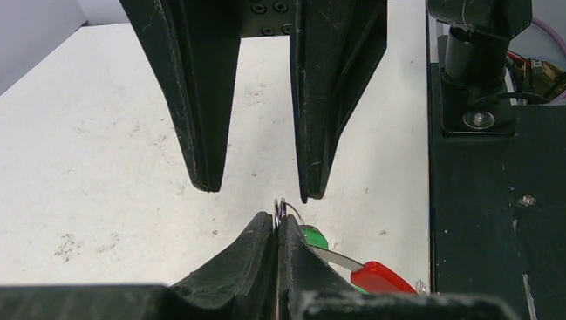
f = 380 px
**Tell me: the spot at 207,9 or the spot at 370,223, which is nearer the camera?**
The spot at 207,9

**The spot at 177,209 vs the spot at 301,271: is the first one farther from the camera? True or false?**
True

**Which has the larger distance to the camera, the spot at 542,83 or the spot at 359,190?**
The spot at 542,83

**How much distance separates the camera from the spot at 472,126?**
15.0 inches

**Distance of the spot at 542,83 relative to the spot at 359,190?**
10.2 inches

